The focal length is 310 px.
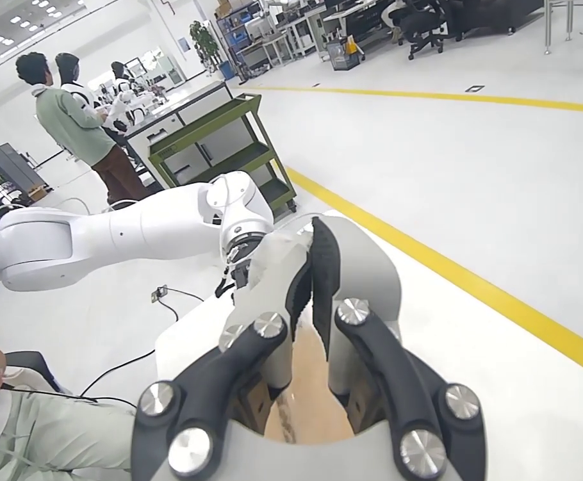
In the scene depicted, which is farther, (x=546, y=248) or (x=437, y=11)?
(x=437, y=11)

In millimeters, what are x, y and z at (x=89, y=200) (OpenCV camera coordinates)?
(-2650, -505, 4160)

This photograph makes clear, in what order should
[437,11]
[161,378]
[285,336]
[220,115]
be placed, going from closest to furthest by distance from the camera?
[285,336], [161,378], [220,115], [437,11]

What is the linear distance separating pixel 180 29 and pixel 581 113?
636.0 cm

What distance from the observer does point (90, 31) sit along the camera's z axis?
533.9cm

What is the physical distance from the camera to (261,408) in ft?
0.271

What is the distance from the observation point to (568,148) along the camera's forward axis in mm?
1426

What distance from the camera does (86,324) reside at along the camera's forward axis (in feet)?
7.350

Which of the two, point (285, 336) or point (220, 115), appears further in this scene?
point (220, 115)

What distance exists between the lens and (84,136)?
237.2 cm

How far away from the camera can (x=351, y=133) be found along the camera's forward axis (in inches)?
103.94

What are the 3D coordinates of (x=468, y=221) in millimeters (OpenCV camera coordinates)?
(840, -85, 1399)

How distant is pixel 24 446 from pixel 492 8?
4457 millimetres

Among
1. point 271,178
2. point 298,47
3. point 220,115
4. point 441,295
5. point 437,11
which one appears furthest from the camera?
point 298,47

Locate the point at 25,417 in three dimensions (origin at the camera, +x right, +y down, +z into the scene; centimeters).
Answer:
(-69.3, 46.0, 79.5)

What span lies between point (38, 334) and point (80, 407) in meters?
2.090

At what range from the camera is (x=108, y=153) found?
8.162 feet

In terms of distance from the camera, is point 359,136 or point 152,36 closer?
point 359,136

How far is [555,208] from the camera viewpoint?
4.013ft

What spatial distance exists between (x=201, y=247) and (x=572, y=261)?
131.8cm

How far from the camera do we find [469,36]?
3.305 metres

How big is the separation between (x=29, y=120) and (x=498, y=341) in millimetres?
7173

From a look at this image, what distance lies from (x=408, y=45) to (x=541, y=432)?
4.716m
